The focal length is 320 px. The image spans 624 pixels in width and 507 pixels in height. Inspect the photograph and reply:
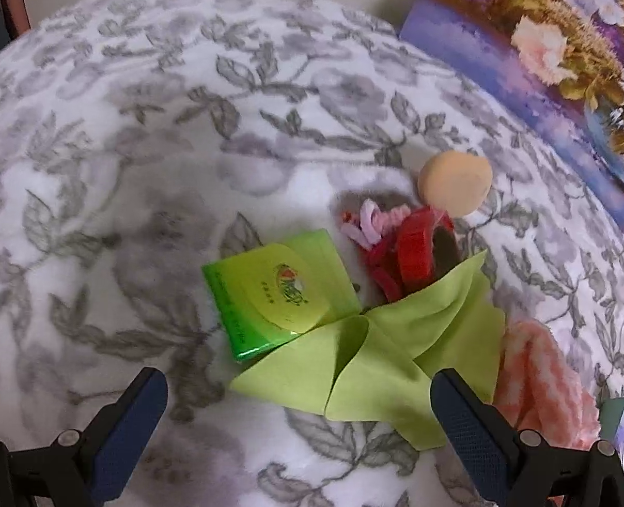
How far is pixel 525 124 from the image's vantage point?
29.4 centimetres

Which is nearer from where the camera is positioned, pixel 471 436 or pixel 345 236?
pixel 471 436

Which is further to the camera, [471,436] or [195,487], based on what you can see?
[195,487]

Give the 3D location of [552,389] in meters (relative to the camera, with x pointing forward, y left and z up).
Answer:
(0.130, -0.139, -0.073)

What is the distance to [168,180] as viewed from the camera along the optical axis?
0.173 m

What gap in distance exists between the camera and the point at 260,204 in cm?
17.8

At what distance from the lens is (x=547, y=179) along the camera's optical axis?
0.261m

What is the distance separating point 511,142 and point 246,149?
26.4 cm

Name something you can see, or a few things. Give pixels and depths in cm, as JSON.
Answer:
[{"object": "red roll", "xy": [417, 244], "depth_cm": 14.9}, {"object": "green cloth", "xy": [365, 355], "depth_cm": 12.0}, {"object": "green packet", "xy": [278, 298], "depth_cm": 13.6}, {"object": "blanket", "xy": [92, 184], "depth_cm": 16.4}, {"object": "towel", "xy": [536, 381], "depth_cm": 13.4}]

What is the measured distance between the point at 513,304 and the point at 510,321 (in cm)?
1.3

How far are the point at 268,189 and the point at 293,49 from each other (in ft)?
0.566

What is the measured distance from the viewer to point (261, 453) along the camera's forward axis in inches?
5.07

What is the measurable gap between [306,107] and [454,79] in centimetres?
19.5

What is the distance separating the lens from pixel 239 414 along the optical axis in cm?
13.4

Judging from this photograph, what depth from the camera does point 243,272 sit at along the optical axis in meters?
0.139

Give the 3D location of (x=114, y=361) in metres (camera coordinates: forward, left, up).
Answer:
(0.130, 0.099, -0.053)

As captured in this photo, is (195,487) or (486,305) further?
(486,305)

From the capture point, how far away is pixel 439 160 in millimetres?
172
